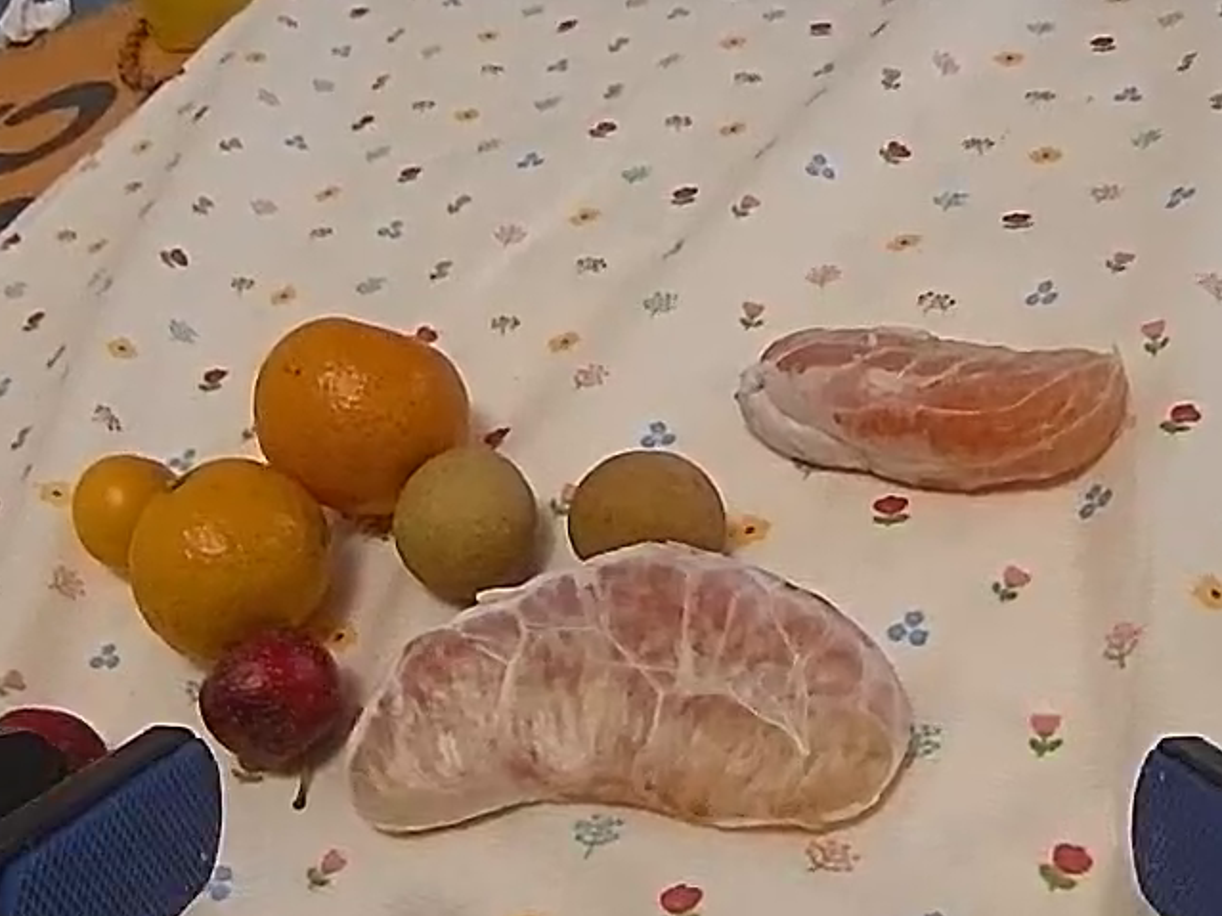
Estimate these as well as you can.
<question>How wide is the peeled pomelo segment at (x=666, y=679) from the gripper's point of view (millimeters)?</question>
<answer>42</answer>
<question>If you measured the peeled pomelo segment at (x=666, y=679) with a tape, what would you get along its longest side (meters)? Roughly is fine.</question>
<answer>0.08</answer>
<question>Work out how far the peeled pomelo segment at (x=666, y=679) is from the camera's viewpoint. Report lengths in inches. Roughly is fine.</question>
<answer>9</answer>
